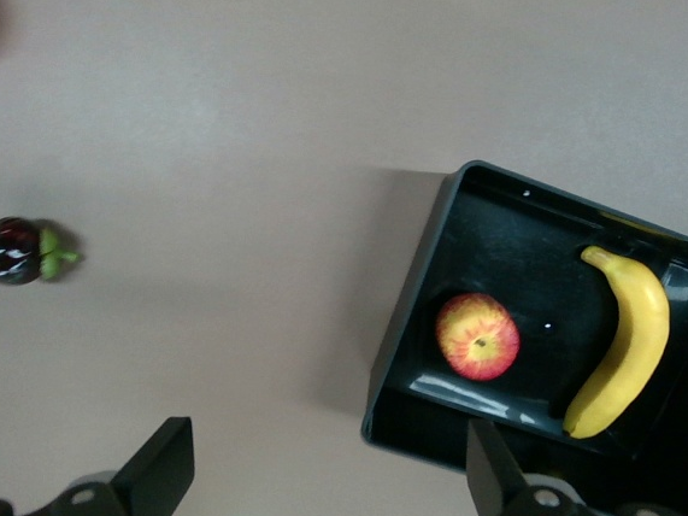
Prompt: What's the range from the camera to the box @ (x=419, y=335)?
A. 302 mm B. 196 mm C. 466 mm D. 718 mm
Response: C

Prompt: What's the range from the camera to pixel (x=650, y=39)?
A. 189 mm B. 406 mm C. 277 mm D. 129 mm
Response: B

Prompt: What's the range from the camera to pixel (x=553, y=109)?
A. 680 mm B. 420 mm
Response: B

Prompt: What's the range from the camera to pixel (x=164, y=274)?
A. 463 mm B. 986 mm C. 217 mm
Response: A

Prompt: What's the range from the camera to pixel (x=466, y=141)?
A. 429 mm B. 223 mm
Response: A

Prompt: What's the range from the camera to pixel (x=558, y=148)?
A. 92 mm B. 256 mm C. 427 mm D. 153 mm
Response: C

